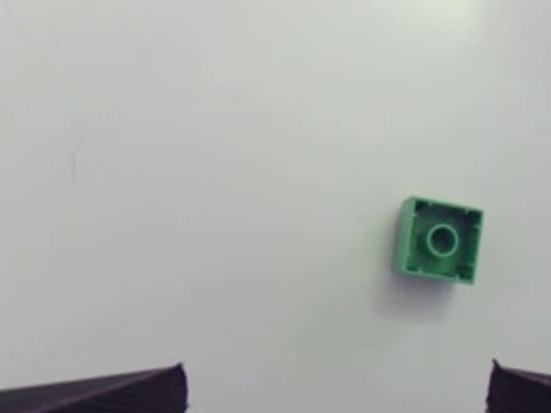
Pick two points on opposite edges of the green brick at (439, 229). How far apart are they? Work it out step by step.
Physical size: about 3.3 cm
Edges: (433, 279), (443, 203)
Size in the image = sqrt((443 - 433)^2 + (279 - 203)^2) = 77 px
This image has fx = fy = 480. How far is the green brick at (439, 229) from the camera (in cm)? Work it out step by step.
Depth = focal length * physical size / size in the image = 480 * 3.3 / 77 = 20.6 cm
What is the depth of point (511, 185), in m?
0.218
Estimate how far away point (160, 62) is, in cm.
20.5
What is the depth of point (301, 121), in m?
0.210
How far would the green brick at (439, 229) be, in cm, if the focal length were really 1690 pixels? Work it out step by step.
Depth = focal length * physical size / size in the image = 1690 * 3.3 / 77 = 72.4 cm
